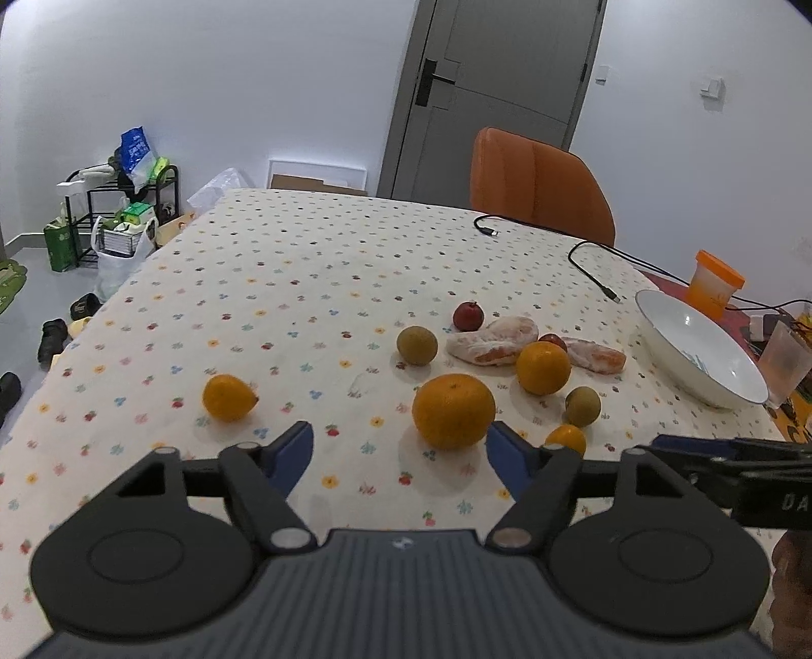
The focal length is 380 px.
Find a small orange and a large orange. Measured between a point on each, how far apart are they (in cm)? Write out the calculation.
Small orange: pixel (542, 364), depth ≈ 23.7 cm
Large orange: pixel (452, 408), depth ≈ 18.3 cm
Offset in the image plane ≈ 7.0 cm
Depth offset = 23.7 − 18.3 = 5.4 cm
Straight-line distance = √(offset in the image plane² + depth offset²) = √(7.0² + 5.4²) = 8.8 cm
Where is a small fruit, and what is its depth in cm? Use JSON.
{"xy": [229, 399], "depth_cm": 17.4}
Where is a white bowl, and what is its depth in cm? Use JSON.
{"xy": [725, 374], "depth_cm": 33.4}
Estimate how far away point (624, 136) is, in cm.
118.3
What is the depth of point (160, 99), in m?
1.21
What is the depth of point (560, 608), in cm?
4.1
